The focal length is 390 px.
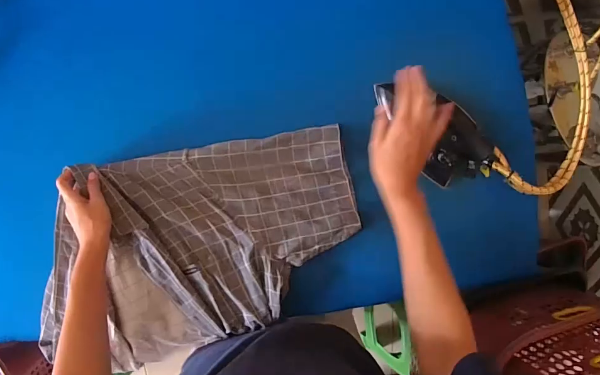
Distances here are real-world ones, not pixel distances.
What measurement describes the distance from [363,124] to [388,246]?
204 millimetres

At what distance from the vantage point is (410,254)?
1.498ft

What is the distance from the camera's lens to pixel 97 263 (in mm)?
439

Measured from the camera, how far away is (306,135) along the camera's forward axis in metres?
0.602

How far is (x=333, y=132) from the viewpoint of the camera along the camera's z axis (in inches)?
23.82

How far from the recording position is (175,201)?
0.574 metres

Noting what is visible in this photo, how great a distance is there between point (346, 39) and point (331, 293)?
16.47 inches

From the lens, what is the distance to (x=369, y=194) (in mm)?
623

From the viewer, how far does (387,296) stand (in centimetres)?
51.1

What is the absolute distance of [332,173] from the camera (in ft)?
2.025

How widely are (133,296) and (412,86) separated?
0.515 meters

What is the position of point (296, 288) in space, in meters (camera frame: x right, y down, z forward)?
(-0.004, 0.158, 0.595)

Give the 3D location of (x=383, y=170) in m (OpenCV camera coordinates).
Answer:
(0.112, -0.024, 0.511)

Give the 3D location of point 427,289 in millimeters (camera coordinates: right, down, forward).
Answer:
(148, 113, 417)

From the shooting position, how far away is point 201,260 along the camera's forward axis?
1.896ft
